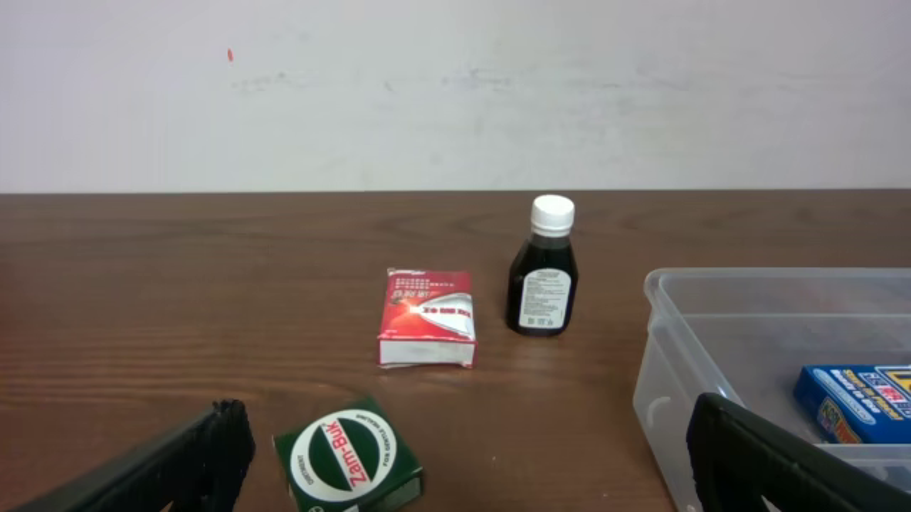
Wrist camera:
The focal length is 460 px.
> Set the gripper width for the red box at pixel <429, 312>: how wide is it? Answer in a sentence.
The red box at pixel <429, 312> is approximately 6.6 cm in width.
